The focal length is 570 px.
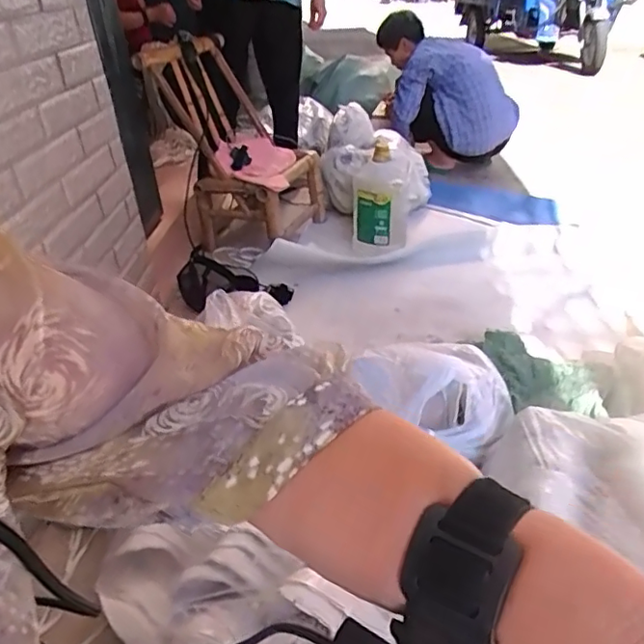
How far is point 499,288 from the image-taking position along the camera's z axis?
5.248ft

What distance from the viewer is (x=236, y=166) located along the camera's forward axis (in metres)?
1.803

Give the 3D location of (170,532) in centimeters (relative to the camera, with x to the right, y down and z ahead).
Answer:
(-19.6, 27.2, 73.3)

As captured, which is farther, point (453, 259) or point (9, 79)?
point (453, 259)

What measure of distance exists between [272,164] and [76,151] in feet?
2.841

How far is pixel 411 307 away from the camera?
1.523 m

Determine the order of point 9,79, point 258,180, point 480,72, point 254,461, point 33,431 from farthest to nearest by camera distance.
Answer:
1. point 480,72
2. point 258,180
3. point 9,79
4. point 254,461
5. point 33,431

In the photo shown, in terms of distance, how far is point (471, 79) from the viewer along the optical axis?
90.37 inches

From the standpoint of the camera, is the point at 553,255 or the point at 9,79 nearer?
the point at 9,79

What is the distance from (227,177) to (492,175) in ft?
4.317

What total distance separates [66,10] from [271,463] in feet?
3.793

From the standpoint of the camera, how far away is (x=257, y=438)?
0.234 m

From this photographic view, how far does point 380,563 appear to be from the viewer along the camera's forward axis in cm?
21.4

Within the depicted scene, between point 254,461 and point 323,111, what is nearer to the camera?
point 254,461

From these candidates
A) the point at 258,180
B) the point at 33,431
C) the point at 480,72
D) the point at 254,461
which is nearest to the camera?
the point at 33,431

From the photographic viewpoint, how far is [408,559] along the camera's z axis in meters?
0.204

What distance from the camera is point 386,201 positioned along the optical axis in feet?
5.324

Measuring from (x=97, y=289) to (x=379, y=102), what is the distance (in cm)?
262.2

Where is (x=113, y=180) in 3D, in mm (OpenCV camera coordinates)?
(-484, -327, 1315)

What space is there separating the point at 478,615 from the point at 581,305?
1516 millimetres

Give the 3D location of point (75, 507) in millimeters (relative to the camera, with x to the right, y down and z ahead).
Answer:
(-109, 82, 250)

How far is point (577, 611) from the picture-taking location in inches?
6.88

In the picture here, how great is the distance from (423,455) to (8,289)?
165 mm
